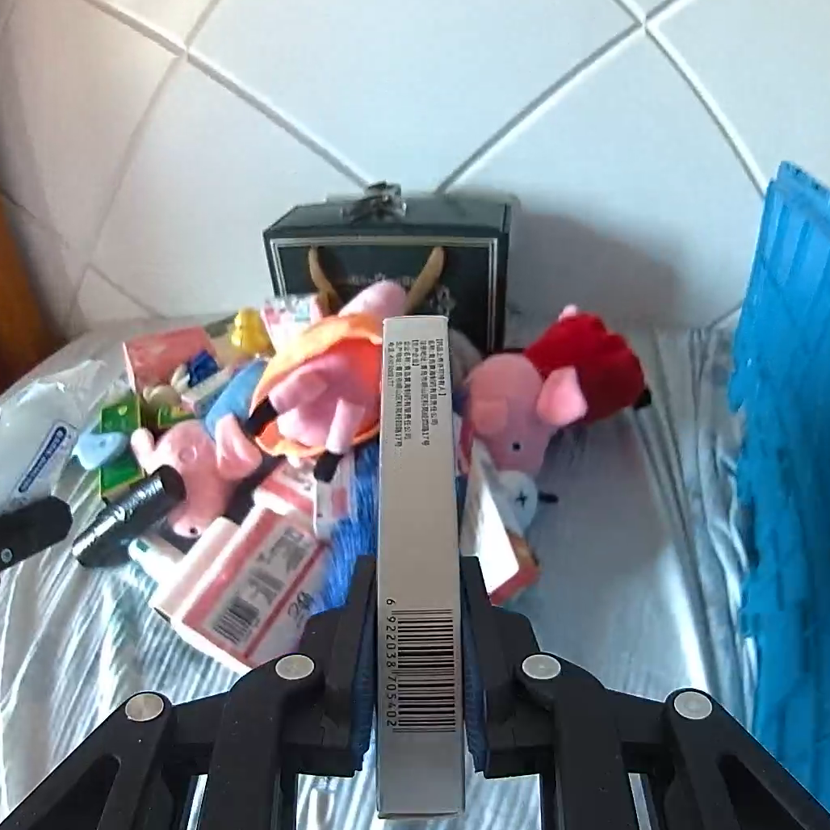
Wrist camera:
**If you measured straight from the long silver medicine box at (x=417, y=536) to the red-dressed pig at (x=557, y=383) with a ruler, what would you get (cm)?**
It comes to 33.7 cm.

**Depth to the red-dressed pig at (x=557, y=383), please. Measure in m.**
It's 0.412 m away.

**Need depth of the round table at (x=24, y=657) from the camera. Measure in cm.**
Estimated at 32.2 cm.

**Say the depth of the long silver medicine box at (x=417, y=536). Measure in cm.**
Roughly 10.4 cm from the viewpoint.

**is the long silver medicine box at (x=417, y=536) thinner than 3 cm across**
yes

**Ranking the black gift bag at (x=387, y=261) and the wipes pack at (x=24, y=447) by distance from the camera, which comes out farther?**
Looks like the black gift bag.

